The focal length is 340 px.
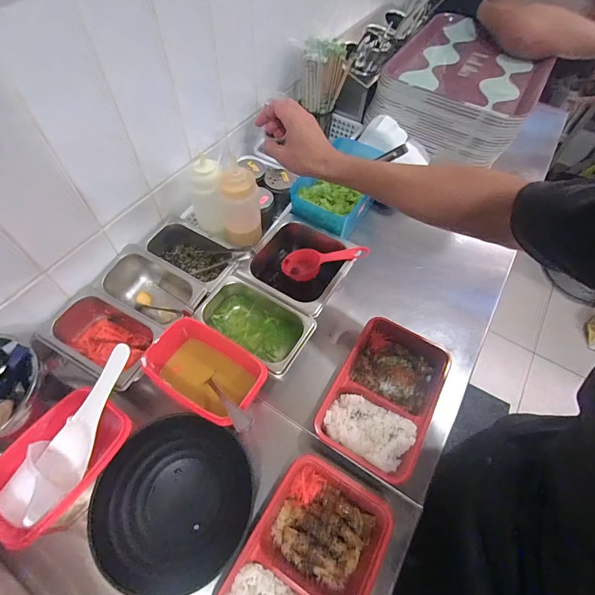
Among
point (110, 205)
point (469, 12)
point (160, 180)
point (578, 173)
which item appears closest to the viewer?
point (110, 205)

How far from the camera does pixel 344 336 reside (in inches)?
23.77

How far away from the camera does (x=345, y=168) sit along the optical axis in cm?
46.3

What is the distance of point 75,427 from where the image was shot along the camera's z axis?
431mm

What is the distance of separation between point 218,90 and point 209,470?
66.9cm

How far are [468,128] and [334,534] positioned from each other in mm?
751

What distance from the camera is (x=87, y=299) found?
550 millimetres

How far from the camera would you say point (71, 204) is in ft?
1.559

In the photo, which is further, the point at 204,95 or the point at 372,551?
the point at 204,95

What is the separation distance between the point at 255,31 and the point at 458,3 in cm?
61.9

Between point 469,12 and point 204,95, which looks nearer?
point 204,95

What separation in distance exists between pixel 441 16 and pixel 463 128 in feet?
1.465

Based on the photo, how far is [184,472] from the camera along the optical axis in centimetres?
45.6

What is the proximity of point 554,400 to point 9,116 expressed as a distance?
1.719m

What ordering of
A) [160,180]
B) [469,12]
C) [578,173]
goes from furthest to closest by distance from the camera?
[578,173] > [469,12] > [160,180]

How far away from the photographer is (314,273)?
2.041 feet

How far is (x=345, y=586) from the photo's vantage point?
0.408 metres

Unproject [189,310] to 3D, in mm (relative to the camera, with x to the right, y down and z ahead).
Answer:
(-167, 20, 528)

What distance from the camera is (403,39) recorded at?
810mm

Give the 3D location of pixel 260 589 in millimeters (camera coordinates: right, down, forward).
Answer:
(-41, 325, 381)

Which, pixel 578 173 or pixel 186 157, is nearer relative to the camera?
pixel 186 157

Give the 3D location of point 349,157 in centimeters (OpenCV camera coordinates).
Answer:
(7.1, -19.3, 47.3)

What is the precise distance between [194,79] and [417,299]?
0.578 metres
